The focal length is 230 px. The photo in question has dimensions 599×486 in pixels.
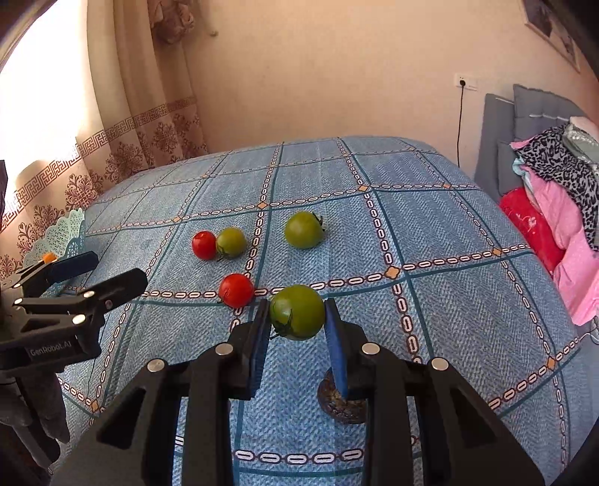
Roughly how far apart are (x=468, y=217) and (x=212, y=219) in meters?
0.317

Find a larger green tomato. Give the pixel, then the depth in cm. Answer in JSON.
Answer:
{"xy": [304, 229], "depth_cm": 20.4}

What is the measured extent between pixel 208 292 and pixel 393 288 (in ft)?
0.520

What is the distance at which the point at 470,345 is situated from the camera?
0.115 metres

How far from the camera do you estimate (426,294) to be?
15.5cm

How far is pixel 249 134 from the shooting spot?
114.9 centimetres

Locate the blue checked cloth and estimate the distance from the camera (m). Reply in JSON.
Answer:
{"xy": [431, 224], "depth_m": 0.214}

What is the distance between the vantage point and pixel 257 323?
0.096 meters

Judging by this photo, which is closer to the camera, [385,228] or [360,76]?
[385,228]

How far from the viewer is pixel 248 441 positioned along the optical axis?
0.101 meters

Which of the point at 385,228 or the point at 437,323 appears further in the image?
the point at 385,228

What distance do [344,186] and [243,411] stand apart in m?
0.266

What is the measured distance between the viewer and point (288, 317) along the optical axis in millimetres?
107

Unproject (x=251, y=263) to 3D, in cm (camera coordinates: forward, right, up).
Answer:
(21.5, -4.3, -1.5)

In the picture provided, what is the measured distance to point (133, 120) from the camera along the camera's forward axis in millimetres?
553

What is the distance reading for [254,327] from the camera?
0.308 ft

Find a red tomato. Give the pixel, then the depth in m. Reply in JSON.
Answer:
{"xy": [204, 245], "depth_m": 0.213}

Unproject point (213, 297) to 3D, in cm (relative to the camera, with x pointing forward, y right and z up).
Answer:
(19.0, -7.3, -4.4)

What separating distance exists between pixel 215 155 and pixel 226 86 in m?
0.792

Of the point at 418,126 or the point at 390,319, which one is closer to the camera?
the point at 390,319
